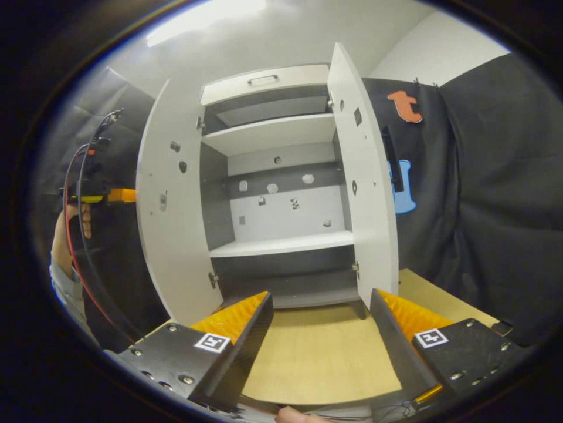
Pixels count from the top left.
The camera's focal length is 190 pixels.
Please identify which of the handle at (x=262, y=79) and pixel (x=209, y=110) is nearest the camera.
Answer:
The handle at (x=262, y=79)
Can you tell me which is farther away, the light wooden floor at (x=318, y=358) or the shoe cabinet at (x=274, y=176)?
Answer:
The shoe cabinet
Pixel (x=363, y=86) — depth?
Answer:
0.259 m
